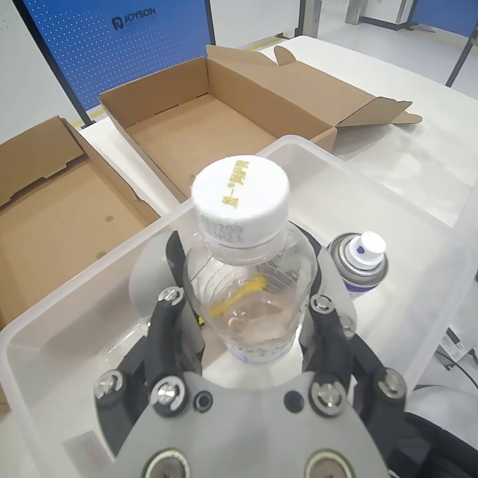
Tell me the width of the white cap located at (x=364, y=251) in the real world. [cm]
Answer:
For the white cap located at (x=364, y=251), the width is 2.4cm.
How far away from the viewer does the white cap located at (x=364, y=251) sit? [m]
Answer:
Looking through the camera, the white cap located at (x=364, y=251) is about 0.132m away.
